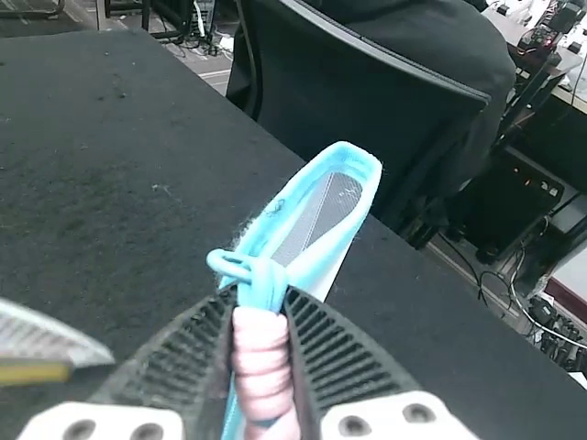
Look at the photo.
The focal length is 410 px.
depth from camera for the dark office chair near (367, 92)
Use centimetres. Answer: Close to 63.3 cm.
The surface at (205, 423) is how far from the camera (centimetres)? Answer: About 8.4 cm.
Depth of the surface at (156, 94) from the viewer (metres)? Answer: Maybe 0.553 m.
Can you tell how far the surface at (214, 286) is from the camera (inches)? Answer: Somewhere near 15.0 in.
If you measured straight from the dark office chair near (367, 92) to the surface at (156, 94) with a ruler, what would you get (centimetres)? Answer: They're about 30.6 cm apart.
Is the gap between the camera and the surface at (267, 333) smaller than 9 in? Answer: Yes.
